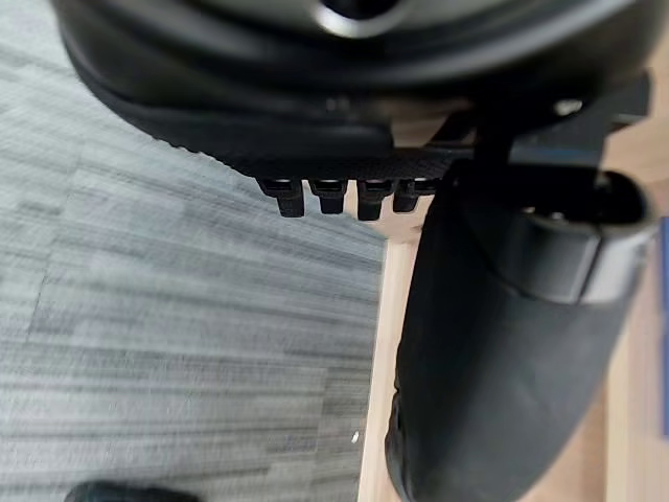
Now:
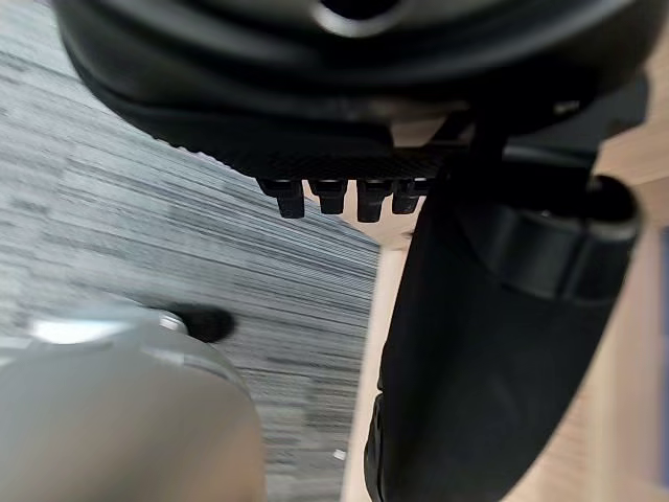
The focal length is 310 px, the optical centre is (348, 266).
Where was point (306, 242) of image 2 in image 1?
[316, 238]
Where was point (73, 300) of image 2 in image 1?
[93, 302]
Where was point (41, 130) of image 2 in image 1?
[49, 127]
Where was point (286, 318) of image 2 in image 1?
[302, 312]
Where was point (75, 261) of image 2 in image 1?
[93, 263]
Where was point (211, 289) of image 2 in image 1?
[229, 286]
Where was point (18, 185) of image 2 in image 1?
[28, 185]
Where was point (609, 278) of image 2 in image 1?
on the gripper
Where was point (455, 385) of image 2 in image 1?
on the gripper
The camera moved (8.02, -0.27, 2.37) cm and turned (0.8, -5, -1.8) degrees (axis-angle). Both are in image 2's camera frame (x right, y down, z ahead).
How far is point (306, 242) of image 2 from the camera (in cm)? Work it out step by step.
In image 1: (316, 238)
Lens distortion: small
With the camera's turn undone = (316, 238) rotated by (-0.8, 5, 1.8) degrees = (344, 242)
Disparity in x = 344 − 306 = 38 px
Pixels from centre = 344 − 348 = -4 px
Depth = (focal length × move right − pixels from centre × move ahead) / disparity = (310 × 8.02 − (-4) × 2.37) / 38 = (2486.2 − (-9.48)) / 38 = 2495.68 / 38 = 65.7 cm
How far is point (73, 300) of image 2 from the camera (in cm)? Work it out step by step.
In image 1: (93, 302)
Lens distortion: small
With the camera's turn undone = (93, 302) rotated by (-0.8, 5, 1.8) degrees = (134, 297)
Disparity in x = 134 − 73 = 61 px
Pixels from centre = 134 − 348 = -214 px
Depth = (focal length × move right − pixels from centre × move ahead) / disparity = (310 × 8.02 − (-214) × 2.37) / 61 = (2486.2 − (-507.18)) / 61 = 2993.38 / 61 = 49.1 cm
